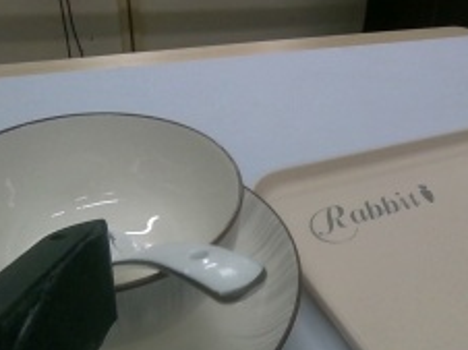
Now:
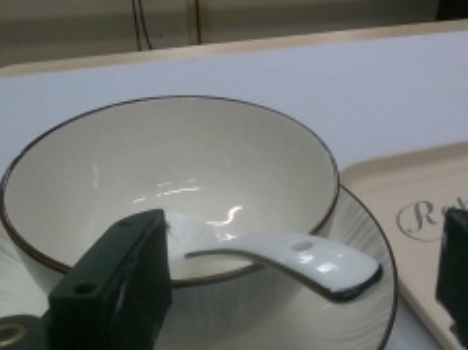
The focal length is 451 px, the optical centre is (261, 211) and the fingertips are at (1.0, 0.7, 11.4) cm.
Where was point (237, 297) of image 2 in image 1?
[145, 302]
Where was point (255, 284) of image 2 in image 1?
[162, 290]
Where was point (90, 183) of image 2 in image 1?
[6, 199]
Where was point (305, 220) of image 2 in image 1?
[209, 230]
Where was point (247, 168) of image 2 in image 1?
[162, 181]
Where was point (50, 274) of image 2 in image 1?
out of view
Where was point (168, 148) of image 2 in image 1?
[86, 163]
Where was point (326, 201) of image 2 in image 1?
[229, 212]
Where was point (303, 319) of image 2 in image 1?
[216, 320]
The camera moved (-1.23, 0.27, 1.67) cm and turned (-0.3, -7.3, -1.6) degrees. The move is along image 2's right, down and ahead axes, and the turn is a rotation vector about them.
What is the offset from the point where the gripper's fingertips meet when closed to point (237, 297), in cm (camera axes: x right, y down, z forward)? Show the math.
Same point in image 1: (145, 302)
Lens distortion: small
Without the rotation = (145, 302) rotated by (0.3, 7.3, 1.6) degrees = (202, 295)
Parallax in x = 202 − 237 = -35 px
Pixels from centre = 202 − 261 = -59 px
Depth = (focal length × move right − pixels from centre × move ahead) / parallax = (451 × (-1.23) − (-59) × 1.67) / (-35) = (-554.73 − (-98.53)) / (-35) = -456.2 / (-35) = 13.0 cm
Right of the camera = (x − centre x) × depth / focal length = (237 − 261) × 13.0 / 451 = -0.7 cm
Down from the camera = (y − centre y) × depth / focal length = (297 − 211) × 13.0 / 451 = 2.5 cm
Offset = (right, down, depth) − fingertips = (-0.7, 2.5, 13.0) − (1.0, 0.7, 11.4) = (-1.7, 1.8, 1.6) cm
Between the fingers? no
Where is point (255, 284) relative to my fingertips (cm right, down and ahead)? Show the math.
Same point in image 1: (162, 290)
Lens distortion: small
Without the rotation = (162, 290) rotated by (0.3, 7.3, 1.6) degrees = (219, 284)
Parallax in x = 219 − 255 = -36 px
Pixels from centre = 219 − 261 = -42 px
Depth = (focal length × move right − pixels from centre × move ahead) / parallax = (451 × (-1.23) − (-42) × 1.67) / (-36) = (-554.73 − (-70.14)) / (-36) = -484.59 / (-36) = 13.5 cm
Right of the camera = (x − centre x) × depth / focal length = (255 − 261) × 13.5 / 451 = -0.2 cm
Down from the camera = (y − centre y) × depth / focal length = (284 − 211) × 13.5 / 451 = 2.2 cm
Offset = (right, down, depth) − fingertips = (-0.2, 2.2, 13.5) − (1.0, 0.7, 11.4) = (-1.2, 1.5, 2.1) cm
Between the fingers? no
